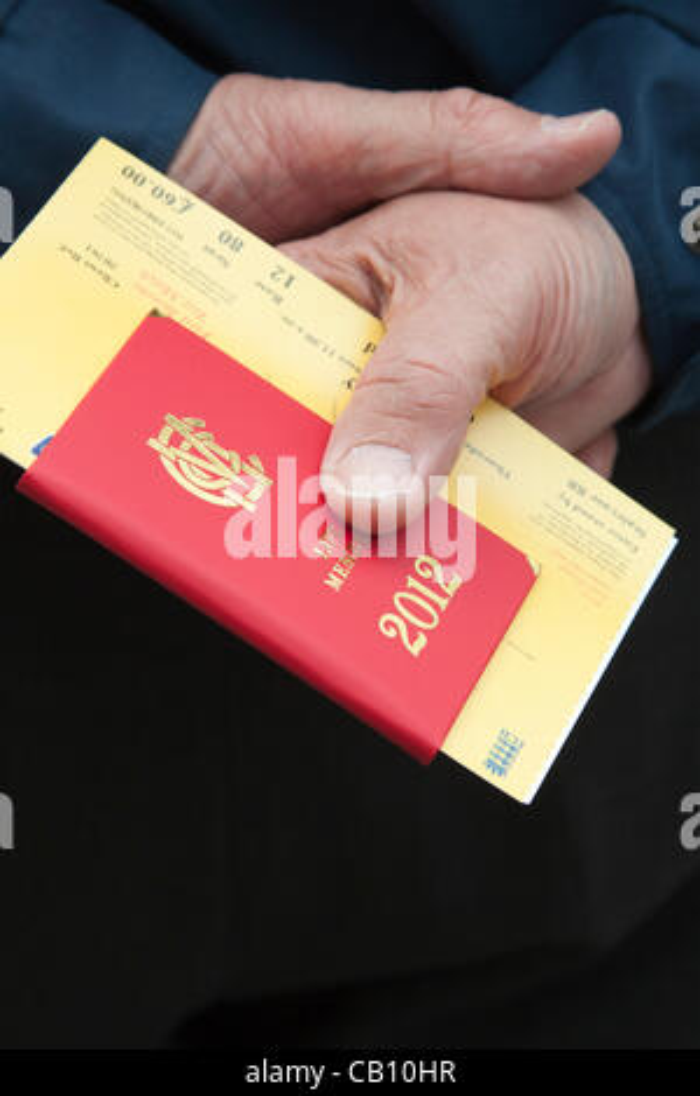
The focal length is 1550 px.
How far is the spot at pixel (1, 602) from the red cover at (271, 602)?
roughly 0.093 m
Which is the far one, the red cover or the spot at pixel (437, 204)?
the spot at pixel (437, 204)
which of the spot at pixel (355, 325) and the spot at pixel (358, 898) does the camera see from farther away
the spot at pixel (358, 898)
